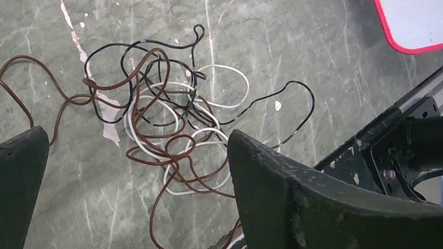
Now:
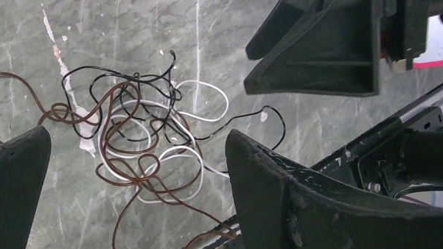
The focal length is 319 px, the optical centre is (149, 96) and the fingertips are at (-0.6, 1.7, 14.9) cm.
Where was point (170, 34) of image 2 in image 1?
[183, 23]
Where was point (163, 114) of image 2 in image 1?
[183, 101]
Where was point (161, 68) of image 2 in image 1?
[177, 57]
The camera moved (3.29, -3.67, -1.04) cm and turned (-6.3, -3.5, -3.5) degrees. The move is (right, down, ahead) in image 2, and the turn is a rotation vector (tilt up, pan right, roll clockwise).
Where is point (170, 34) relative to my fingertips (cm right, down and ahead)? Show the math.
Match in image 1: (183, 23)
Lens distortion: small
Corrected for the turn = (183, 23) rotated by (6.3, 3.5, 3.5) degrees = (210, -13)
Disparity in y = -13 - 34 = -47 px
Pixels from centre = -13 - 96 = -109 px
Depth = (focal length × move down - pixels from centre × move ahead) / disparity = (319 × (-3.67) - (-109) × (-1.04)) / (-47) = (-1170.73 - 113.36) / (-47) = -1284.09 / (-47) = 27.3 cm
Right of the camera = (x - centre x) × depth / focal length = (170 - 149) × 27.3 / 319 = 1.8 cm
Down from the camera = (y - centre y) × depth / focal length = (34 - 96) × 27.3 / 319 = -5.3 cm
Offset = (right, down, depth) - fingertips = (1.8, -5.3, 27.3) - (-0.6, 1.7, 14.9) = (2.4, -7.0, 12.4) cm
Between the fingers? no
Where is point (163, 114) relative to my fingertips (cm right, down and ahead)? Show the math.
Match in image 1: (183, 101)
Lens distortion: small
Corrected for the turn = (183, 101) rotated by (6.3, 3.5, 3.5) degrees = (204, 68)
Disparity in y = 68 - 114 = -46 px
Pixels from centre = 68 - 96 = -28 px
Depth = (focal length × move down - pixels from centre × move ahead) / disparity = (319 × (-3.67) - (-28) × (-1.04)) / (-46) = (-1170.73 - 29.12) / (-46) = -1199.85 / (-46) = 26.1 cm
Right of the camera = (x - centre x) × depth / focal length = (163 - 149) × 26.1 / 319 = 1.1 cm
Down from the camera = (y - centre y) × depth / focal length = (114 - 96) × 26.1 / 319 = 1.5 cm
Offset = (right, down, depth) - fingertips = (1.1, 1.5, 26.1) - (-0.6, 1.7, 14.9) = (1.7, -0.2, 11.2) cm
Between the fingers? no
